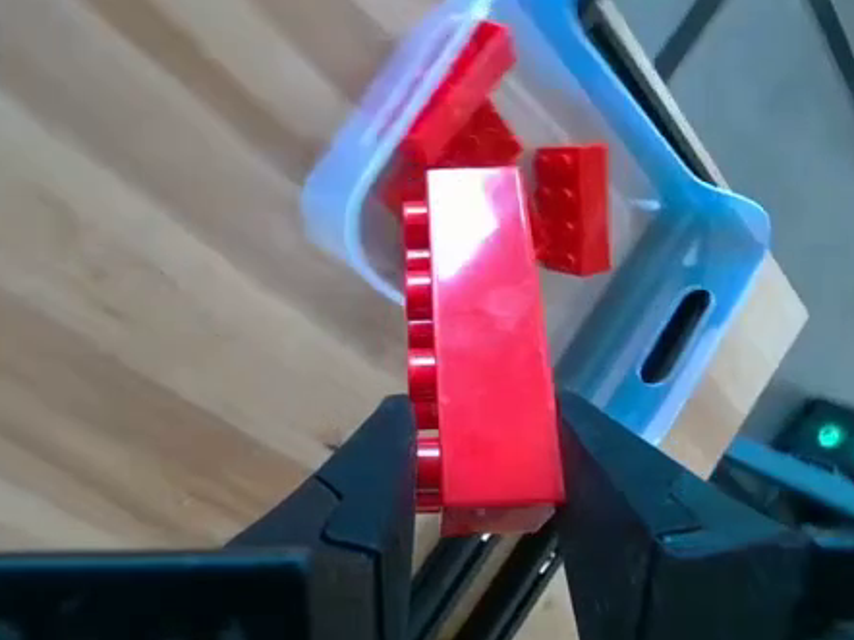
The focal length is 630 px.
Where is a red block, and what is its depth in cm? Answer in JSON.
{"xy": [569, 167], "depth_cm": 29.9}
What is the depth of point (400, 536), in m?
0.08
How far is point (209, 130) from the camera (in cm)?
25.4
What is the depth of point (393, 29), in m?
0.28
